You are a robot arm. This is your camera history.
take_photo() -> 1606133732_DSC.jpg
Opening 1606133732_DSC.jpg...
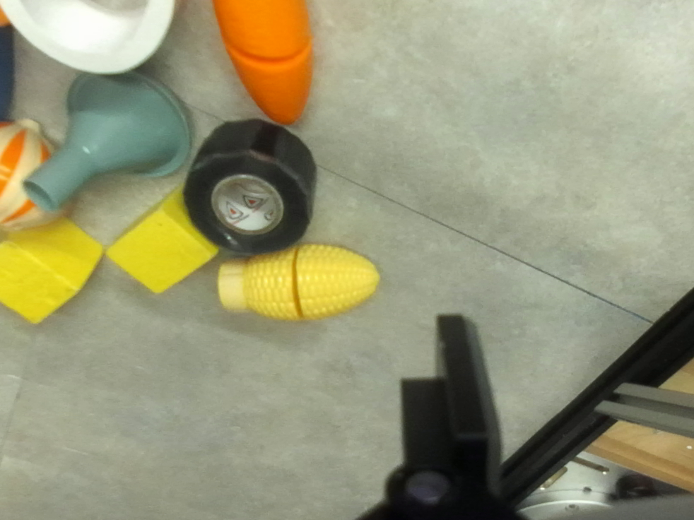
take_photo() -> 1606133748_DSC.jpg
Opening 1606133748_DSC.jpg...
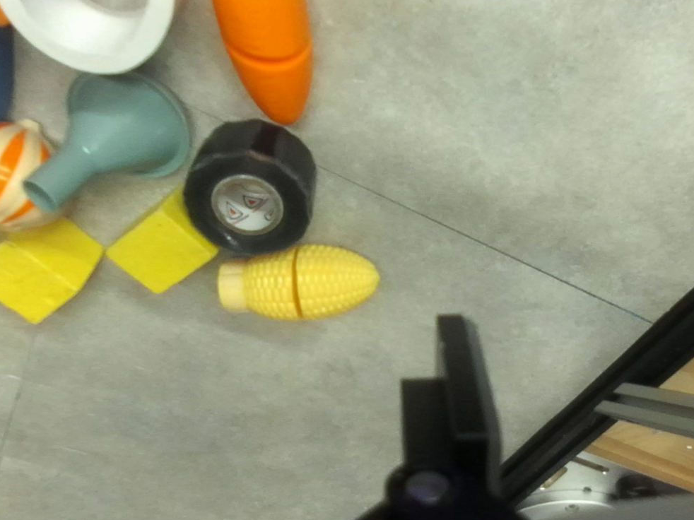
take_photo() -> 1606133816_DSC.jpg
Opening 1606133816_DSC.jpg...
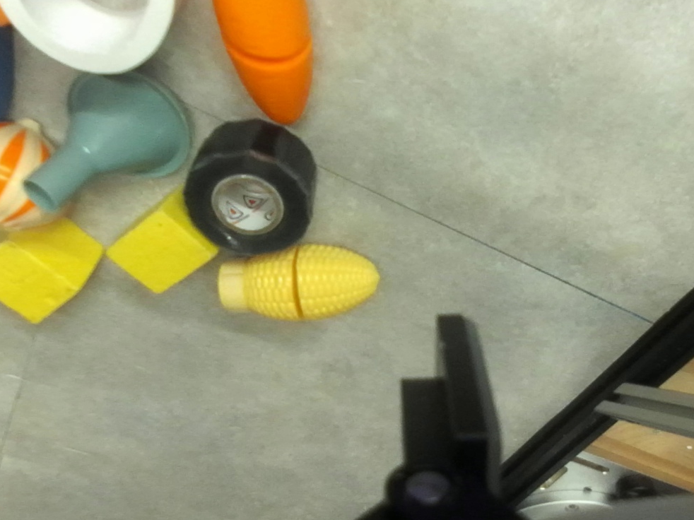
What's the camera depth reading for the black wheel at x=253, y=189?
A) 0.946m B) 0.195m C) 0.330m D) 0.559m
C

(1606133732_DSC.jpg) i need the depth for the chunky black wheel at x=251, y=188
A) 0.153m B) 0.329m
B

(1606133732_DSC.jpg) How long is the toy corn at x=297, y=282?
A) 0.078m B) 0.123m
A

